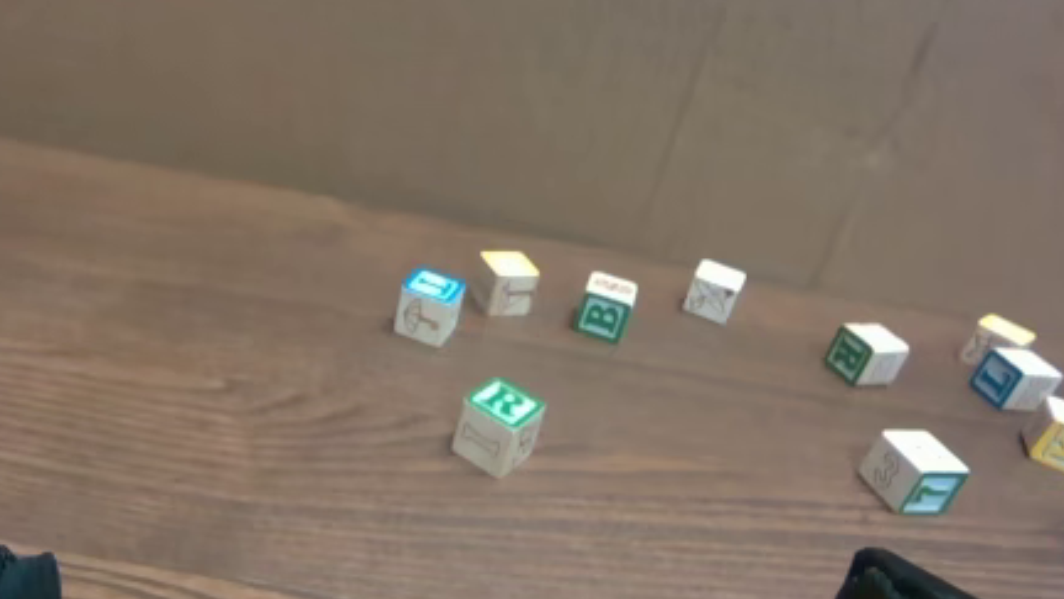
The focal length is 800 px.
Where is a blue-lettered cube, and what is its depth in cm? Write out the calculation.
Pixel: (429, 292)
Edges: (418, 338), (439, 275)
Size in the image = sqrt((439 - 418)**2 + (338 - 275)**2) = 66 px
Real size ~ 3.8 cm
Depth = focal length * real size / size in the image = 800 * 3.8 / 66 = 46.1 cm
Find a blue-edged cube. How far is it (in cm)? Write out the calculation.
Pixel: (1015, 378)
Edges: (993, 403), (1035, 355)
Size in the image = sqrt((1035 - 993)**2 + (403 - 355)**2) = 64 px
Real size ~ 3.9 cm
Depth = focal length * real size / size in the image = 800 * 3.9 / 64 = 48.8 cm
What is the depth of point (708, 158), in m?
0.586
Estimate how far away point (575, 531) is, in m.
0.353
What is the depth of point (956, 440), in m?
0.470
